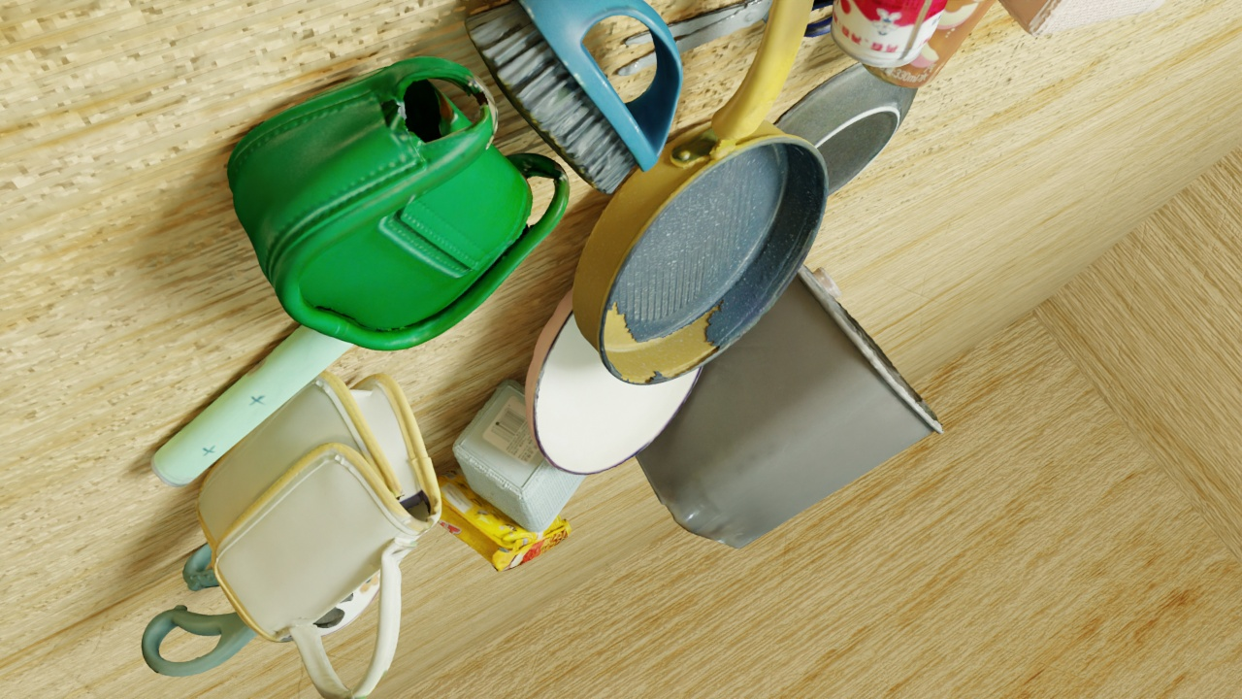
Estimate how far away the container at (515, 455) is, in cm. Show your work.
Endpoints: (474, 417), (572, 495)
Physical size ≈ 10.8 cm
Apparent size = sqrt((572 - 474)^2 + (495 - 417)^2) = 125 px
Focal length ≈ 890 px
Depth = focal length * physical size / apparent size = 890 * 10.8 / 125 = 76.9 cm
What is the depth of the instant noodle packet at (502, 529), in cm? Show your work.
Endpoints: (438, 476), (569, 534)
Physical size ≈ 13.4 cm
Apparent size = sqrt((569 - 438)^2 + (534 - 476)^2) = 143 px
Depth = focal length * physical size / apparent size = 890 * 13.4 / 143 = 83.4 cm
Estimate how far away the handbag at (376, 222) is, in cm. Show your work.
Endpoints: (279, 302), (558, 163)
Physical size ≈ 13.3 cm
Apparent size = sqrt((558 - 279)^2 + (302 - 163)^2) = 312 px
Depth = focal length * physical size / apparent size = 890 * 13.3 / 312 = 37.9 cm
